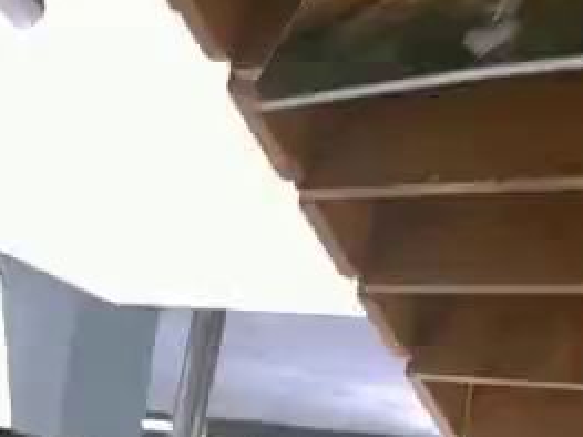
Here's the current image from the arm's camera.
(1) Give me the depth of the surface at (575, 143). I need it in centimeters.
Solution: The camera is 13.6 centimeters from the surface at (575, 143).
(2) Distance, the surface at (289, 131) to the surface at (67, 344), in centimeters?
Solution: Approximately 143.9 centimeters.
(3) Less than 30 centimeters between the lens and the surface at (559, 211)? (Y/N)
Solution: Y.
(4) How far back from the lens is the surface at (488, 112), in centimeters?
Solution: Roughly 14.7 centimeters.
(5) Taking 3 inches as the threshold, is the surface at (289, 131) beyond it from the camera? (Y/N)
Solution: Y.
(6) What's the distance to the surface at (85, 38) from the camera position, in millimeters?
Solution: Around 339 millimeters.
